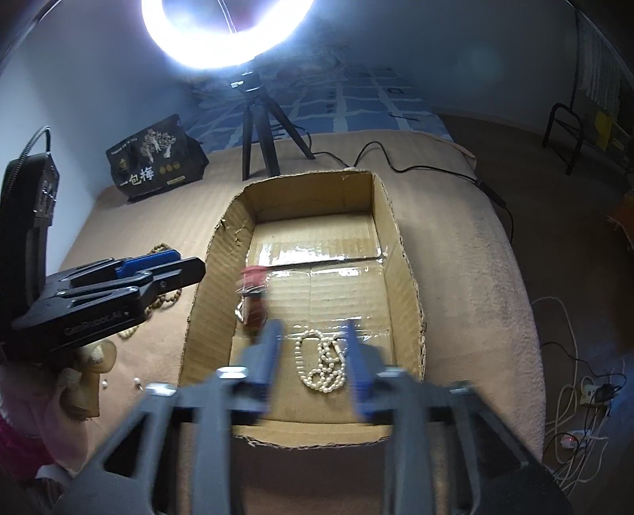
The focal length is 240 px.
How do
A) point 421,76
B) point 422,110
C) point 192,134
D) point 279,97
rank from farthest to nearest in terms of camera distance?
point 421,76
point 279,97
point 192,134
point 422,110

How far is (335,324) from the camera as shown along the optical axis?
0.728 feet

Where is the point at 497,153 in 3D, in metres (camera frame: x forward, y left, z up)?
(0.901, -0.962, 0.571)

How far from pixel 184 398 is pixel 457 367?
21.4cm

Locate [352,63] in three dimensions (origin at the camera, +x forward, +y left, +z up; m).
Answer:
(1.068, -0.237, 1.179)

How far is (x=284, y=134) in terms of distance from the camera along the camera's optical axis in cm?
52.6

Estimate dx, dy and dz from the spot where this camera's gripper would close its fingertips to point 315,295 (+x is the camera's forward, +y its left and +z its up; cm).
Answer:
(11.4, -0.2, 0.4)

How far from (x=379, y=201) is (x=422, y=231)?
0.07m

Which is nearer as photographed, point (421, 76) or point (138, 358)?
point (138, 358)

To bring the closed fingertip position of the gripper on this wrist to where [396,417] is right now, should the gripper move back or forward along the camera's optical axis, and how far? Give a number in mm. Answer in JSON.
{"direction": "back", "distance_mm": 72}

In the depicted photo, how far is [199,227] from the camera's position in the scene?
35.2cm

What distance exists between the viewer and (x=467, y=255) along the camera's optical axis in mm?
244

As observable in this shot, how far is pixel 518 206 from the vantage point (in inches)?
26.88

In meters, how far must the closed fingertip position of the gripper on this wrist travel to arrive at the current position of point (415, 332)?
0.08

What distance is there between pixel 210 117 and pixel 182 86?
1.020ft

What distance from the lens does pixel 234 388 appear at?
0.07 meters

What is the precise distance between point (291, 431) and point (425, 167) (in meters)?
0.40

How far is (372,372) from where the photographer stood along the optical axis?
0.256 feet

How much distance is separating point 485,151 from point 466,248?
44.10 inches

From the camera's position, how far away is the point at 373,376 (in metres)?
0.08

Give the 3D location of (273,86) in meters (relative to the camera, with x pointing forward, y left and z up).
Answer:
(0.841, 0.169, 0.764)

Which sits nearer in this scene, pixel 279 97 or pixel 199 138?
pixel 199 138

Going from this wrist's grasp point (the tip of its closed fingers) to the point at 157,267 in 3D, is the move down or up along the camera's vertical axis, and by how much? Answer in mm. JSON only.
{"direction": "up", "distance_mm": 33}

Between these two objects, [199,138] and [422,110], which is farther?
[199,138]

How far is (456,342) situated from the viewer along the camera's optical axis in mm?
191

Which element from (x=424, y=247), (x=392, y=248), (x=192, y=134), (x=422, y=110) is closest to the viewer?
(x=392, y=248)

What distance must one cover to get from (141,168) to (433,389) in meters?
0.59
